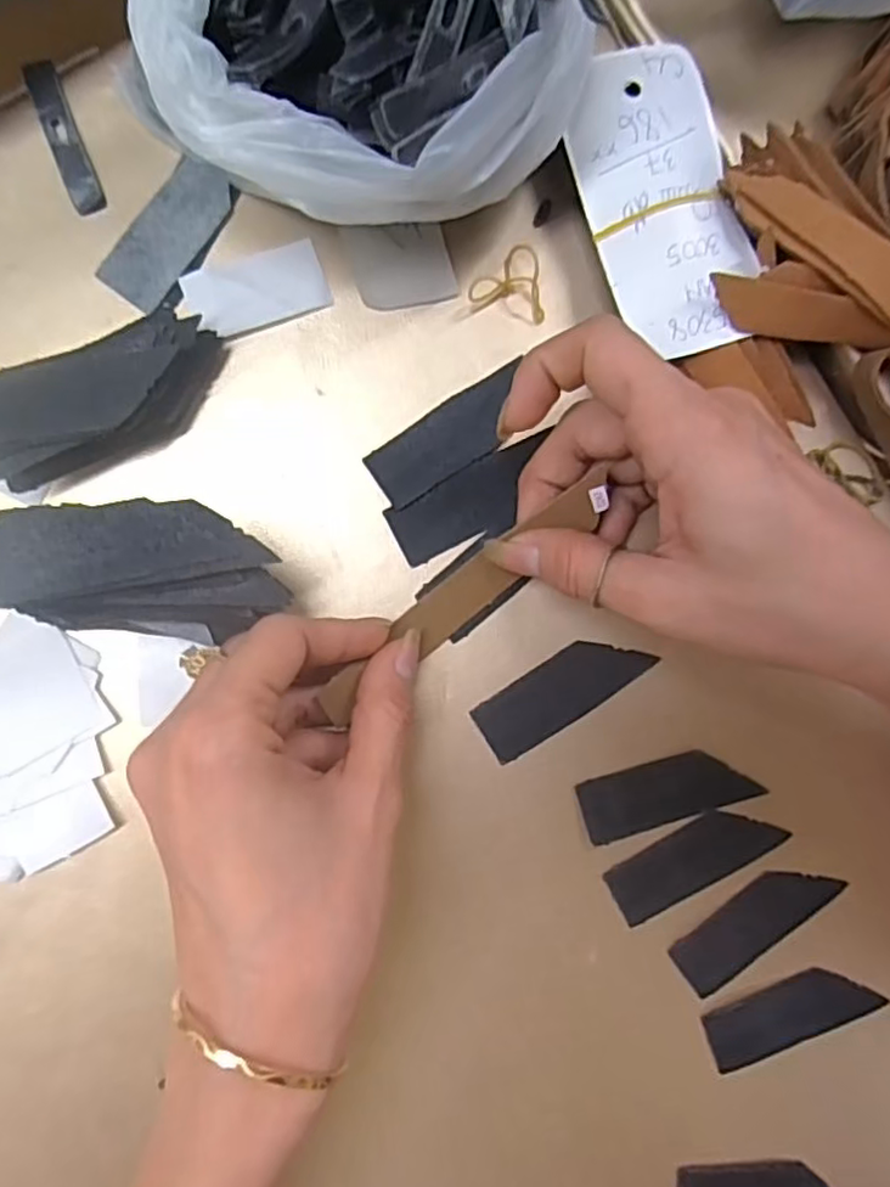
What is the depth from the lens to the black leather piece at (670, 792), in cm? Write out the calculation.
Edges: (589, 840), (761, 785)
Real size across the line of sight ≈ 6.4 cm
Apparent size = √((761 - 589)² + (840 - 785)²) = 181 px
Focal length ≈ 750 px
Distance = focal length × real size / apparent size = 750 × 6.4 / 181 = 26.5 cm
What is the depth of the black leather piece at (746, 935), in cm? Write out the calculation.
Edges: (693, 990), (836, 878)
Real size across the line of sight ≈ 6.5 cm
Apparent size = √((836 - 693)² + (990 - 878)²) = 182 px
Distance = focal length × real size / apparent size = 750 × 6.5 / 182 = 26.8 cm
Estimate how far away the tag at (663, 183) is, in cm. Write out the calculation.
Edges: (613, 51), (707, 352)
Real size across the line of sight ≈ 10.5 cm
Apparent size = √((707 - 613)² + (352 - 51)²) = 315 px
Distance = focal length × real size / apparent size = 750 × 10.5 / 315 = 25.0 cm
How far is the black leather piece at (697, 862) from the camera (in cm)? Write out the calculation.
Edges: (622, 916), (780, 827)
Real size across the line of sight ≈ 6.4 cm
Apparent size = √((780 - 622)² + (916 - 827)²) = 181 px
Distance = focal length × real size / apparent size = 750 × 6.4 / 181 = 26.5 cm
